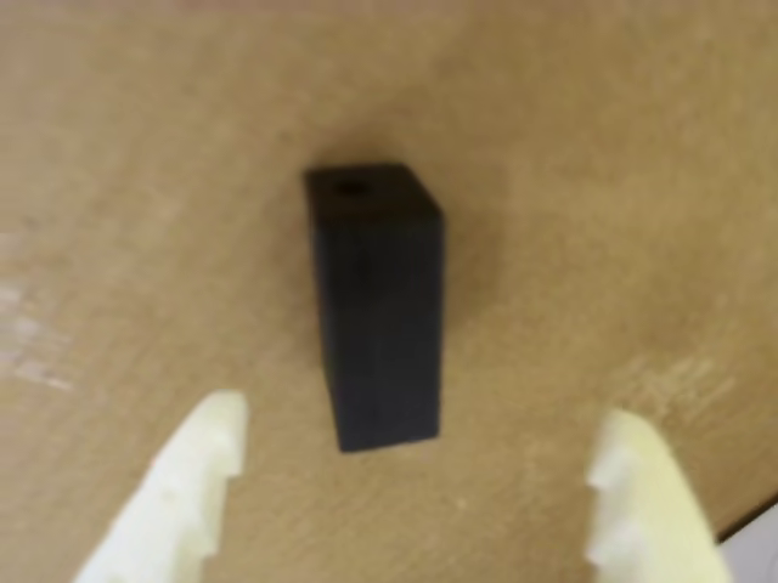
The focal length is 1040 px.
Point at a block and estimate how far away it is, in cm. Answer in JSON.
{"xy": [373, 310], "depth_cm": 14.4}
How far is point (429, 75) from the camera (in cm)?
15.4
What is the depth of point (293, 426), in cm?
18.2
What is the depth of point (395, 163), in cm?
16.0
